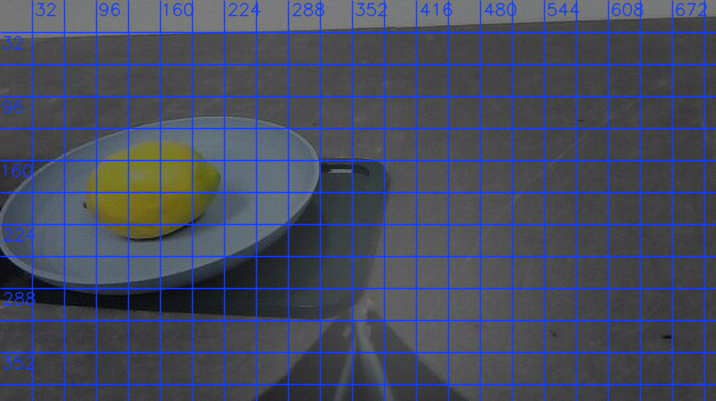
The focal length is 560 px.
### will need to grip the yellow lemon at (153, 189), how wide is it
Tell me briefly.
Measured across, the yellow lemon at (153, 189) comes to 0.075 metres.

